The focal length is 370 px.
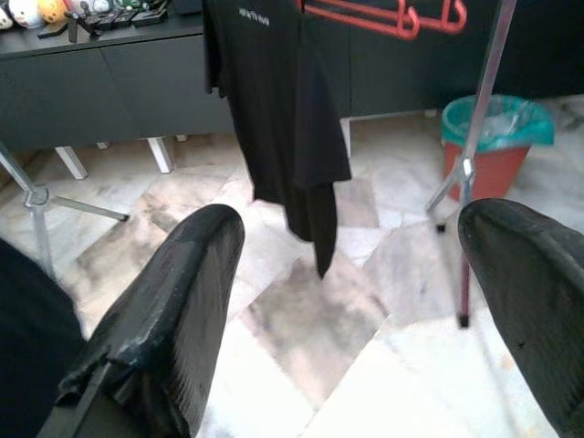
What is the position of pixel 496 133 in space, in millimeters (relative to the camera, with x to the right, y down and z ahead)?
(571, -225, 1029)

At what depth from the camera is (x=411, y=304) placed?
91.0 centimetres

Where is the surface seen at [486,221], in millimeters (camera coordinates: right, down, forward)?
(47, 2, 89)

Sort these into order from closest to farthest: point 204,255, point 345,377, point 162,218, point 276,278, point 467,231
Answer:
point 204,255, point 467,231, point 345,377, point 276,278, point 162,218

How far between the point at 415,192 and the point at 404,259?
11.46 inches

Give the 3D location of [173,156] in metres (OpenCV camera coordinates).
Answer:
(-0.503, -0.243, 1.556)

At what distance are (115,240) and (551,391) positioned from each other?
4.282 ft

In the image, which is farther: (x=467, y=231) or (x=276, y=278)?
(x=276, y=278)

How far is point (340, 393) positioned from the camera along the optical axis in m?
0.785

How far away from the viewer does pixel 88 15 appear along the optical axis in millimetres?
1307

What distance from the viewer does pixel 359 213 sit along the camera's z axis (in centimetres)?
116.1

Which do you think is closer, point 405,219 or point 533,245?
point 533,245

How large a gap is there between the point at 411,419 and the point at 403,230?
0.513 m

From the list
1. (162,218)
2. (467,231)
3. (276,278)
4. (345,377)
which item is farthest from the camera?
(162,218)

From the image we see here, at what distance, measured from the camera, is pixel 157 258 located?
71 mm

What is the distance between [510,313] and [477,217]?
0.024 m

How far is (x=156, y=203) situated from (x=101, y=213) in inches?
8.25

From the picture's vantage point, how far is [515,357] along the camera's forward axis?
3.27 inches

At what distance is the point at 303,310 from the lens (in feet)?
3.068

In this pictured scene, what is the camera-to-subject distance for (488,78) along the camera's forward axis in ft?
2.170

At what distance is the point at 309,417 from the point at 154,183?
40.46 inches

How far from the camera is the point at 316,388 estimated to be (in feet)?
2.620

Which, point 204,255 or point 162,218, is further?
point 162,218
